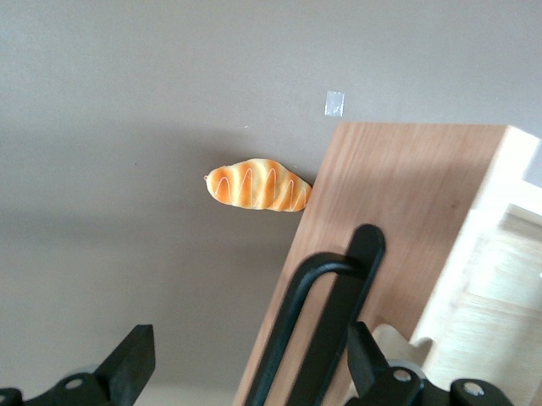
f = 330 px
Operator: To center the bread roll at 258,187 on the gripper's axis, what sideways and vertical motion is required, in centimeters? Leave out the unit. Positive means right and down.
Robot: -0.4, -3.9
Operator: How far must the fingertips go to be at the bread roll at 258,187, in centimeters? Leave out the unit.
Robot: 23.1
